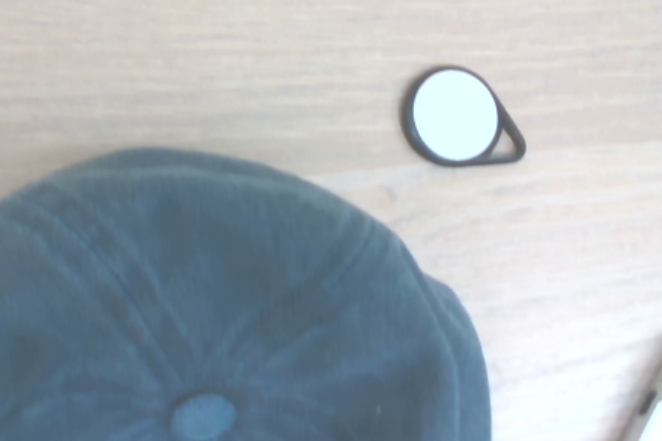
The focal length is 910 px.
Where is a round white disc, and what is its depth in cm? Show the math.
Position in the image: (455, 107)
Edges: (455, 69), (455, 160)
Apparent size = 160 - 69 = 91 px
True size ≈ 3.0 cm
Depth = focal length · true size / apparent size = 910 · 3.0 / 91 = 30.0 cm
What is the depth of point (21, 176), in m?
0.268
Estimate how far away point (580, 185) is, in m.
0.311
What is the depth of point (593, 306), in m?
0.306
